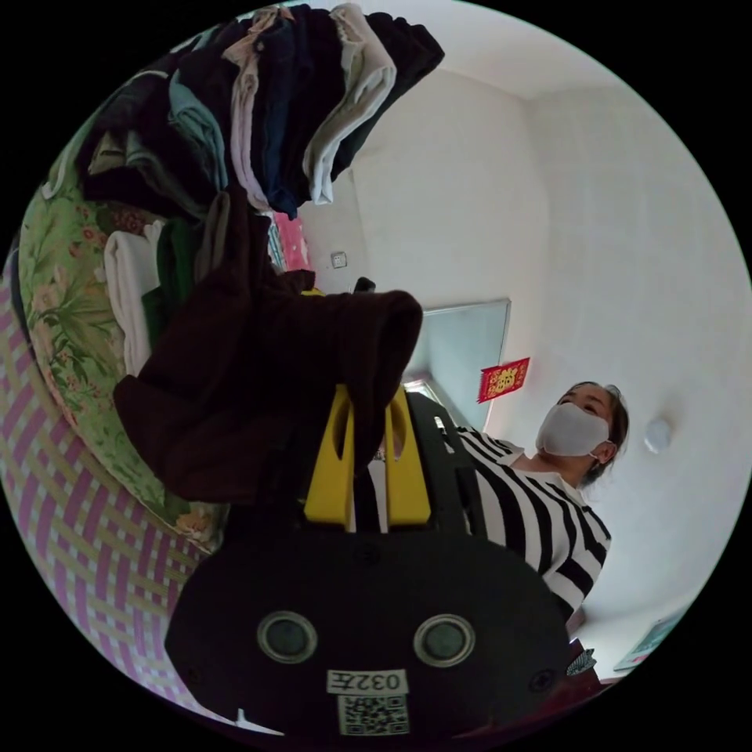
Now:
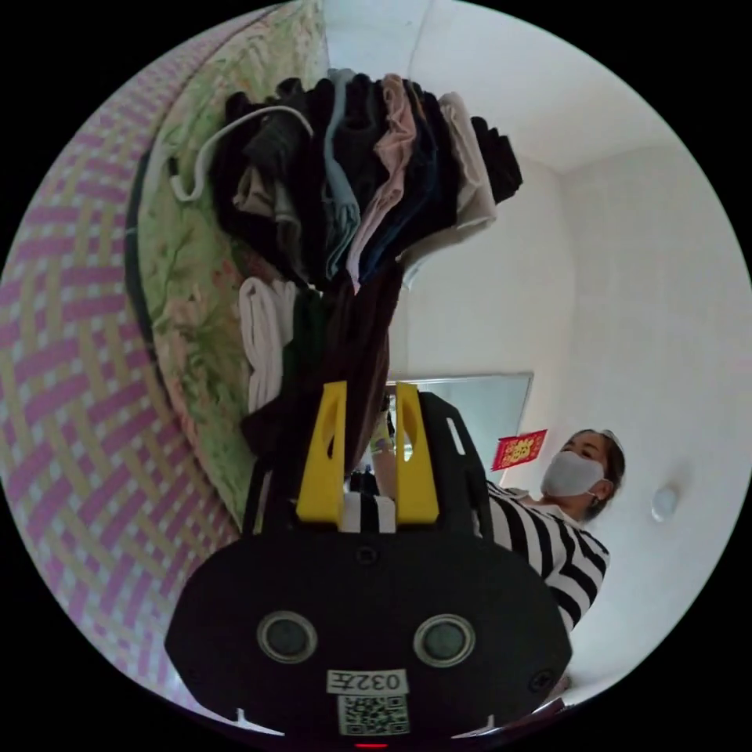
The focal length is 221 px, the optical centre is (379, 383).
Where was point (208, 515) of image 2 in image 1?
[124, 511]
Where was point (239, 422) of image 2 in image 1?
[112, 398]
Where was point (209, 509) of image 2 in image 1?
[123, 504]
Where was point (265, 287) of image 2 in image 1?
[126, 237]
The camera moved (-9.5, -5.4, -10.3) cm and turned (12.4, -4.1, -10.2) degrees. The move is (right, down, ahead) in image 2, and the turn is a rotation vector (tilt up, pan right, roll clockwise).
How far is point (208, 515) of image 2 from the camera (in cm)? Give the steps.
Same point in image 1: (124, 511)
Lens distortion: too large to triangulate
Estimated depth ≈ 21.4 cm
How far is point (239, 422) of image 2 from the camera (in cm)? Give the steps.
Same point in image 1: (112, 398)
Lens distortion: too large to triangulate
Estimated depth ≈ 25.3 cm
